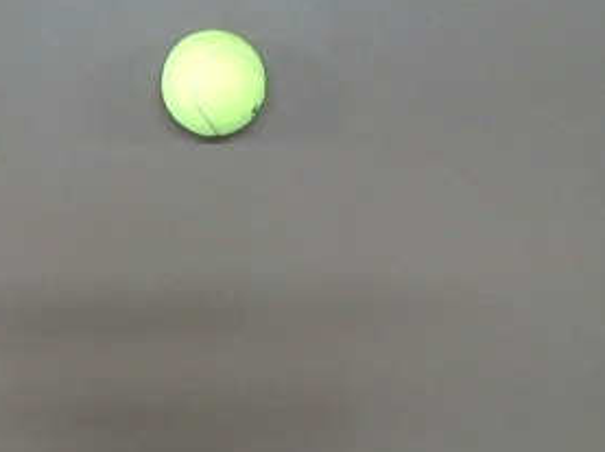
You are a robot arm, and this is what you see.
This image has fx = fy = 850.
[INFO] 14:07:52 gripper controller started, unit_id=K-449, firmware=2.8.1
**which is nearer, the spot at column 562, row 105 or the ball at column 212, row 84**
ball at column 212, row 84

**Ranking the spot at column 112, row 14 and the spot at column 579, row 413 by distance from the camera, which comes out farther?**
spot at column 579, row 413

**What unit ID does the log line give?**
The unit ID in the log line is K-449.

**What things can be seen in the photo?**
A yellow-green tennis ball on a plain grey surface.

**Please tell me the depth of the spot at column 405, row 387 as seen from the camera. In millimeters, please. Leave out the unit.**
631

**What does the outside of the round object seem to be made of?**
Fuzzy felt, it seems.

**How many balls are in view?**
Just one.

